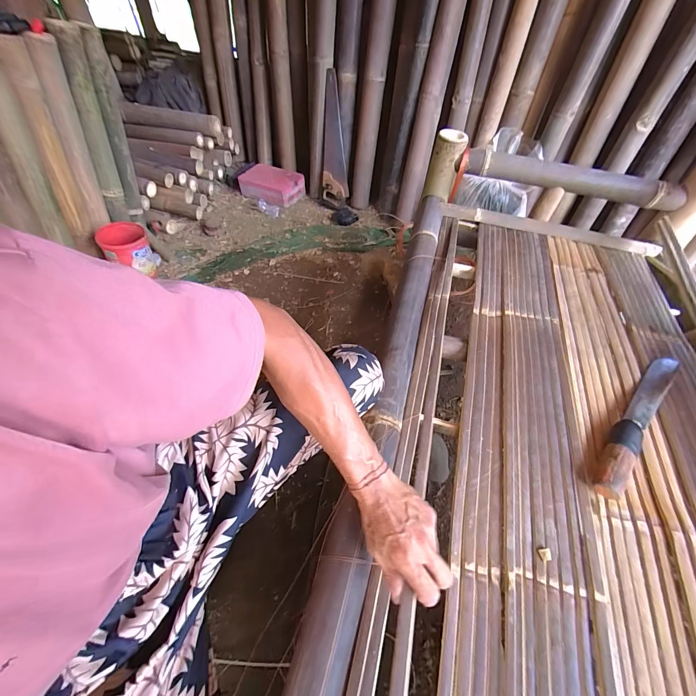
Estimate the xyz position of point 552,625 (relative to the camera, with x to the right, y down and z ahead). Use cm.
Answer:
(23.4, 31.8, 37.2)

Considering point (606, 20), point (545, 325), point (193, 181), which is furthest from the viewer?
point (193, 181)

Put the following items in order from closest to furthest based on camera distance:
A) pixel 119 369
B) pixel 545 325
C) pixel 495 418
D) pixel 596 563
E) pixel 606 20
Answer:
pixel 119 369, pixel 596 563, pixel 495 418, pixel 545 325, pixel 606 20

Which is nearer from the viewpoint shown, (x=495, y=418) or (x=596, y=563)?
(x=596, y=563)

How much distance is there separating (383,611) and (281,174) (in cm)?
162.0

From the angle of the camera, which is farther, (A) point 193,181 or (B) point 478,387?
(A) point 193,181

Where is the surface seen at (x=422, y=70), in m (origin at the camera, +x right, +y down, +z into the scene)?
(0.265, -0.990, 1.160)

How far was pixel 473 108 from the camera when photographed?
124.5cm

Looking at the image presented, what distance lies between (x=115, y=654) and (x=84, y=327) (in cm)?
41.7

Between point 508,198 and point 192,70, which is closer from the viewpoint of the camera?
point 508,198

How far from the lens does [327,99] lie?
126.4 centimetres

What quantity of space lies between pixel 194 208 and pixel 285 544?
4.195 feet

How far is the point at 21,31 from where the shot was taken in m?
0.74

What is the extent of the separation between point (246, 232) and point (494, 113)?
3.536ft

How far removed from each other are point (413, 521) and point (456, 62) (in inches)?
59.61

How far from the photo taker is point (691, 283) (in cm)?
69.9

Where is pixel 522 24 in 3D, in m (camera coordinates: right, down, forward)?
(0.584, -1.084, 1.088)

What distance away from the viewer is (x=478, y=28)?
44.19 inches

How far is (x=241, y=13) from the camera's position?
4.187 ft

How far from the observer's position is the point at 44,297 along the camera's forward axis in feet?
0.52

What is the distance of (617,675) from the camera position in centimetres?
34.6

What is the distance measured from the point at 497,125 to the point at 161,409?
154.2 cm

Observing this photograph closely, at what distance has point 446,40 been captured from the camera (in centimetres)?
116.2
